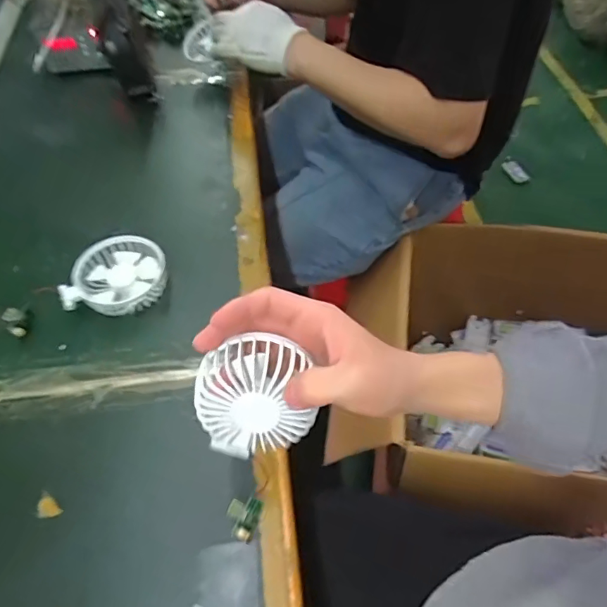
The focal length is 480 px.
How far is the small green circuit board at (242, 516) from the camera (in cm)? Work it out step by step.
Edges: (250, 496), (250, 541)
True size: about 3.5 cm
Size in pixels = 541 - 496 = 45 px
Distance = focal length * true size / size in pixels = 480 * 3.5 / 45 = 37.3 cm
